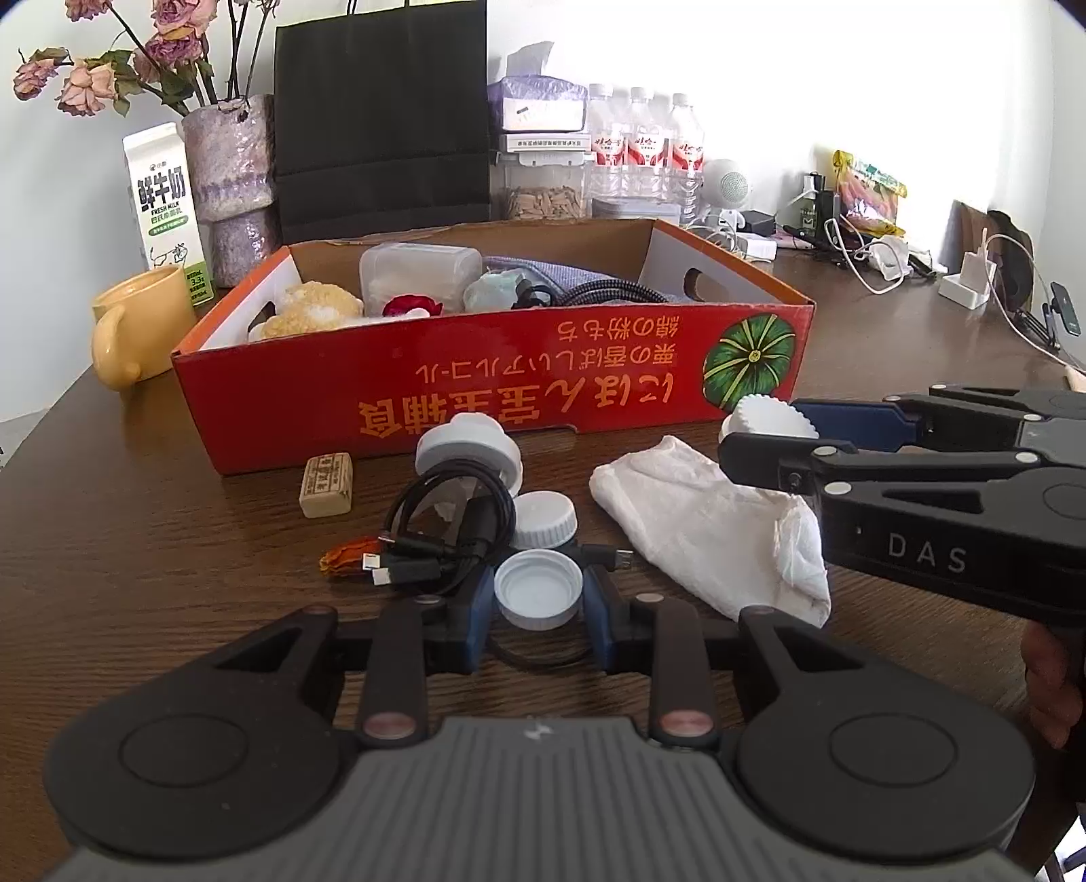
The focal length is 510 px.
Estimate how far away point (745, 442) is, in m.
0.161
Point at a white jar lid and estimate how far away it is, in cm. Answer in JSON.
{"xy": [469, 448], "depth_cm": 17.9}
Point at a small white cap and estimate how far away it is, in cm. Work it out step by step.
Position in the image: (540, 587)
Edges: (538, 549), (538, 631)
Apparent size = 631 - 549 = 82 px
Real size ~ 2.5 cm
Depth = focal length * real size / apparent size = 510 * 2.5 / 82 = 15.5 cm
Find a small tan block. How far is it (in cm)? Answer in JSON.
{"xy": [328, 484], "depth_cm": 20.7}
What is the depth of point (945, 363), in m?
0.368
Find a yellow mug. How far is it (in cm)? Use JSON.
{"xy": [140, 326], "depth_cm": 30.3}
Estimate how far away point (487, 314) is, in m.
0.206
